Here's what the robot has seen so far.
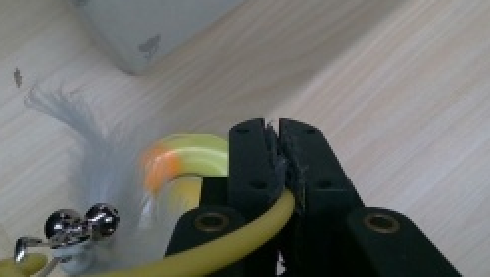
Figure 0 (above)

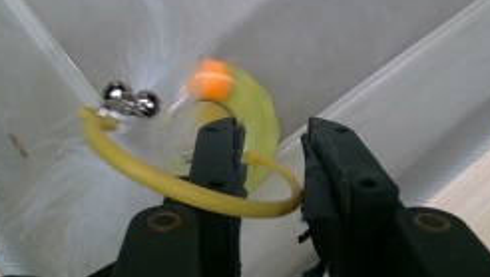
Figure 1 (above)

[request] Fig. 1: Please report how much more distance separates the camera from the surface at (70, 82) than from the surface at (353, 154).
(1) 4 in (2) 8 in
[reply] 2
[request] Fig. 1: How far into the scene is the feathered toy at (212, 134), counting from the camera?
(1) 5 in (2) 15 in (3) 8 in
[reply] 1
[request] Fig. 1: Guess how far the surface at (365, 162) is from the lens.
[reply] 3 in
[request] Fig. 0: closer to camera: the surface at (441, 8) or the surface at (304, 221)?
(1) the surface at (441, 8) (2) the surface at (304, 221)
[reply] 2
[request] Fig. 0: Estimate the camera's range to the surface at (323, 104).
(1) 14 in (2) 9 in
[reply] 1
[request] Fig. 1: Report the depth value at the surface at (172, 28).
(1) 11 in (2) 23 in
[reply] 1
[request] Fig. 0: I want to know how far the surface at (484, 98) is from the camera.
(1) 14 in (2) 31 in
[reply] 1
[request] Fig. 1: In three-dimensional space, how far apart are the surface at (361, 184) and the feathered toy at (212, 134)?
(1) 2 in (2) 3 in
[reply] 1
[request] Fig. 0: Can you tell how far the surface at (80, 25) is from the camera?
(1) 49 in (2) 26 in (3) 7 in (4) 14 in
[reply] 4
